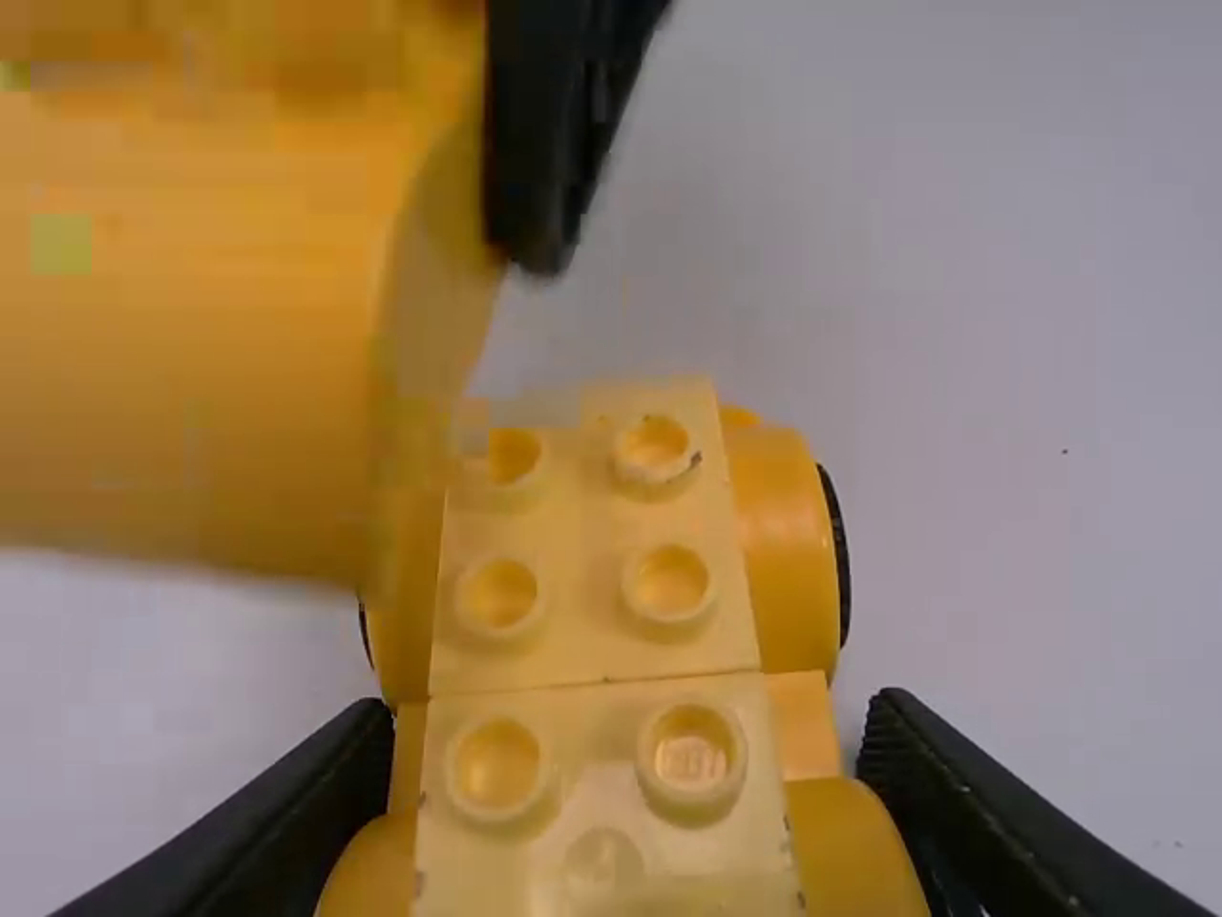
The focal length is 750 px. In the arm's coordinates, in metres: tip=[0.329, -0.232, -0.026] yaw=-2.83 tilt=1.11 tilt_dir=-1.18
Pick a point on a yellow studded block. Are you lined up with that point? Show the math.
Yellow studded block: pixel (592, 801)
Where the gripper would land if lowered straight down: (631, 736)
Offset right in the picture ≈ 0.000 m
Offset up in the picture ≈ -0.015 m
Picture right, in the arm's axes = (cos(yaw), sin(yaw)) = (cos(-2.83), sin(-2.83)) = (-0.952, -0.307)
Picture up, in the arm's axes = (-sin(yaw), cos(yaw)) = (0.307, -0.952)
Move = offset right · picture right + offset up · picture up = 0.000 · (-0.952, -0.307) + (-0.015) · (0.307, -0.952) = (-0.005, 0.014) m
New position = tip + move = (0.329, -0.232) + (-0.005, 0.014) = (0.324, -0.218) m
Distance to move = √((-0.005)² + 0.014²) = 0.015 m
Lined up (within 0.02 m)? 0.015 < 0.02, so yes
